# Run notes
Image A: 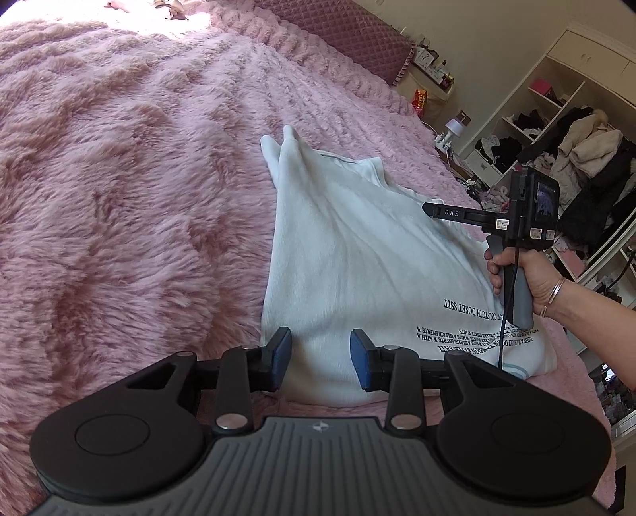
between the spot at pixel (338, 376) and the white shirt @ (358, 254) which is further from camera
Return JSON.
{"estimate": "white shirt @ (358, 254)"}
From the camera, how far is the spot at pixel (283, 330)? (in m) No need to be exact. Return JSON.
{"estimate_m": 0.14}
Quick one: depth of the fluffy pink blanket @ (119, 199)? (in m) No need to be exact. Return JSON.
{"estimate_m": 0.13}
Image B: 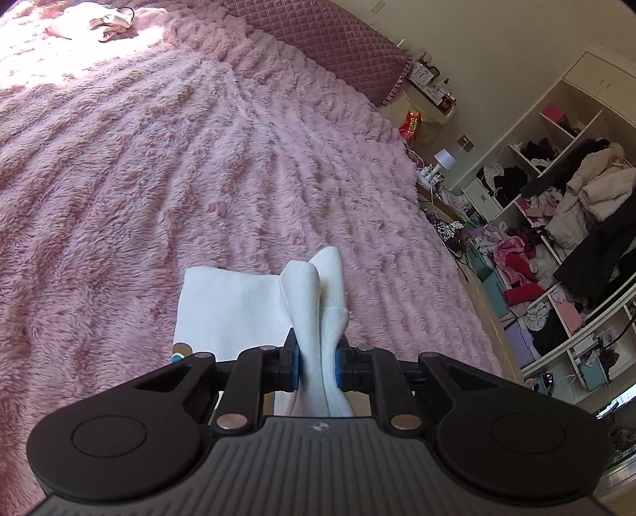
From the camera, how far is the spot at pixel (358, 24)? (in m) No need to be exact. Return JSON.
{"estimate_m": 1.25}
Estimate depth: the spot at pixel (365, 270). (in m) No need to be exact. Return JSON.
{"estimate_m": 0.52}
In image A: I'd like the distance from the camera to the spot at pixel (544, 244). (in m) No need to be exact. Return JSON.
{"estimate_m": 0.28}
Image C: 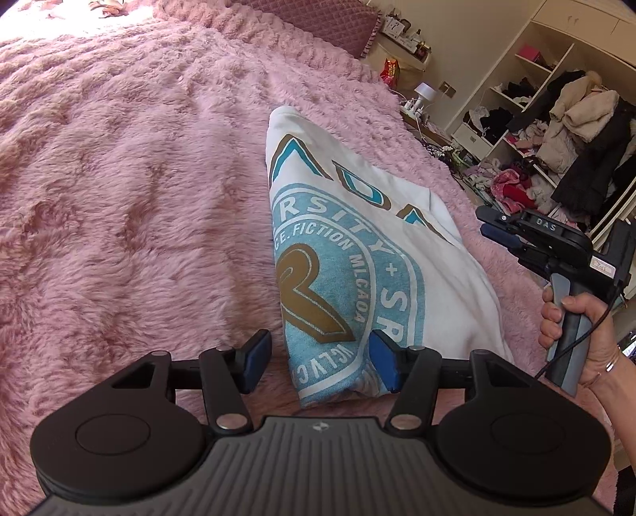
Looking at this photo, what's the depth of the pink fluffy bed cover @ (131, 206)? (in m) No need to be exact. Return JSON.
{"estimate_m": 0.17}
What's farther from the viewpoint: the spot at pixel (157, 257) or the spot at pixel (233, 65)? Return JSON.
{"estimate": "spot at pixel (233, 65)"}
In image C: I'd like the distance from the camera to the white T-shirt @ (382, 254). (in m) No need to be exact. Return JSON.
{"estimate_m": 0.19}
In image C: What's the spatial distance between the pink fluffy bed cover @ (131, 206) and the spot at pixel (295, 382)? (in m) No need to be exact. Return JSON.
{"estimate_m": 0.15}
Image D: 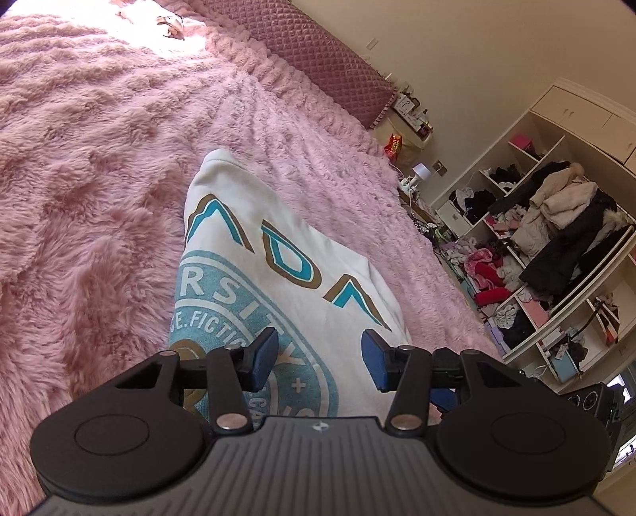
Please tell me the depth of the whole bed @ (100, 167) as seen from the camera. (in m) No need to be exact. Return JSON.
{"estimate_m": 0.19}
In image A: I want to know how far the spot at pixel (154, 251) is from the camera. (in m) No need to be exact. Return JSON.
{"estimate_m": 0.13}
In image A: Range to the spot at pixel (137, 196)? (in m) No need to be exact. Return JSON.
{"estimate_m": 0.14}
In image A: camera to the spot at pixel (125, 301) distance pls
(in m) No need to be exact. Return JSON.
{"estimate_m": 0.11}
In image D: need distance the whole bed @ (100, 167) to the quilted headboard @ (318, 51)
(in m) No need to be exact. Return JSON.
{"estimate_m": 1.87}
